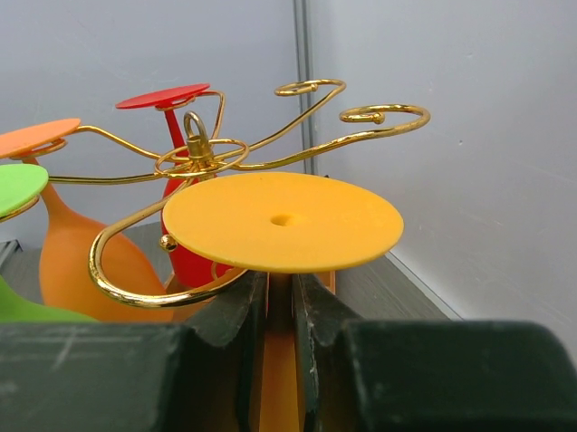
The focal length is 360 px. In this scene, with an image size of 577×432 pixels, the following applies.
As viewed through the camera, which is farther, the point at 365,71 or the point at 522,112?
the point at 365,71

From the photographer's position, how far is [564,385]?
0.100 feet

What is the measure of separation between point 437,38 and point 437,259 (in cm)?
30.9

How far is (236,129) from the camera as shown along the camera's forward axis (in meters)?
0.847

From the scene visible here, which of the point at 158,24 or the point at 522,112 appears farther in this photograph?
the point at 158,24

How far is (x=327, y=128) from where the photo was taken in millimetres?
826

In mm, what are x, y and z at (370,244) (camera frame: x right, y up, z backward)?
(24, -8, -103)

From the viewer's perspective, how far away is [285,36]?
79.2 cm

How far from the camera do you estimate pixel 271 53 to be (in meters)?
0.799

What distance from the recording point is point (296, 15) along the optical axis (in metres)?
0.771

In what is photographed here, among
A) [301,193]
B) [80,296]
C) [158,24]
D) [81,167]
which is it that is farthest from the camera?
[81,167]

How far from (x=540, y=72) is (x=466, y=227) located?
0.203m

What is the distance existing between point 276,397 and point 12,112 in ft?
2.750

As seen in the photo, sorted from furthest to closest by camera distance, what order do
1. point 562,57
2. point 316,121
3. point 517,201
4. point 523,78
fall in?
point 316,121 > point 517,201 > point 523,78 > point 562,57

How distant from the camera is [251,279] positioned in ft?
0.364

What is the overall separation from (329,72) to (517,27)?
446 mm

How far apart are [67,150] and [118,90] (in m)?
0.171

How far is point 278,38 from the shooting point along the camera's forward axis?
789 mm

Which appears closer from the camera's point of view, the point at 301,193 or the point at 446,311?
the point at 301,193

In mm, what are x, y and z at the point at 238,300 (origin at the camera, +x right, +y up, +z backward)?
(-13, -22, -94)

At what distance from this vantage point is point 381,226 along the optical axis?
0.113 m

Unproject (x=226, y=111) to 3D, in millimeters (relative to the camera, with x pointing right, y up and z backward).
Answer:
(-142, 241, -823)

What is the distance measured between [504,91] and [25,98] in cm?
81.5
